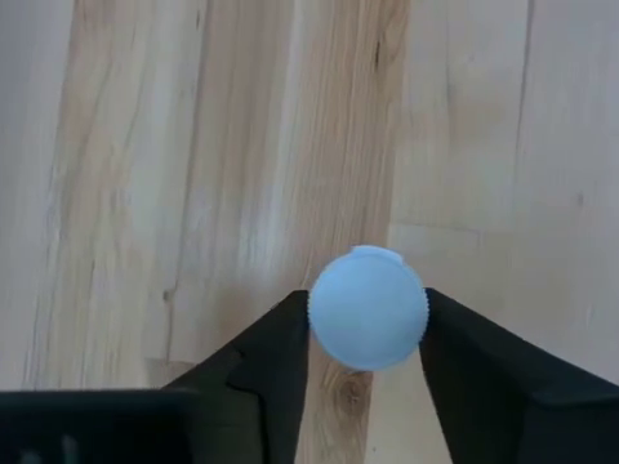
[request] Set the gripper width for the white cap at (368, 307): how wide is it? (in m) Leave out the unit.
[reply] 0.027
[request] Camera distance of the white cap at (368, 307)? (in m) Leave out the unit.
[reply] 0.093
